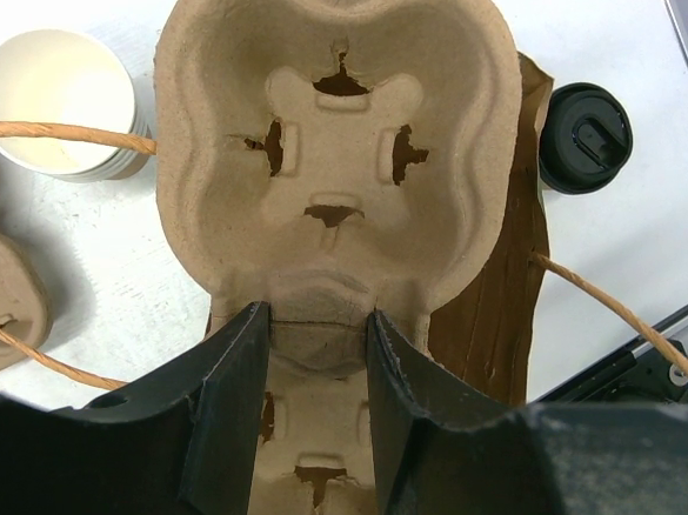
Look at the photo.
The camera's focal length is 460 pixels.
(1) Give me the direct distance from the surface at (340, 341) to the surface at (54, 215).
[A] 13.8 in [B] 6.5 in
Solution: [A] 13.8 in
(2) Give me the direct distance from the surface at (285, 41) to the surface at (359, 465).
[A] 2.0 in [B] 6.6 in [C] 4.4 in [D] 2.9 in
Solution: [B] 6.6 in
(3) Give me the direct distance from the surface at (462, 174) to the surface at (54, 312).
[A] 10.1 in [B] 4.4 in [C] 6.7 in [D] 15.4 in
Solution: [D] 15.4 in
(4) camera distance: the surface at (54, 215) less than the surface at (285, 41)?
[A] Yes [B] No
Solution: [B] No
(5) The surface at (628, 144) vs the surface at (462, 174), which is nearer the lens?
[A] the surface at (628, 144) [B] the surface at (462, 174)
Solution: [B] the surface at (462, 174)
(6) In this picture, how far from the camera is the surface at (54, 312)?
[A] 15.4 in [B] 26.2 in
Solution: [A] 15.4 in
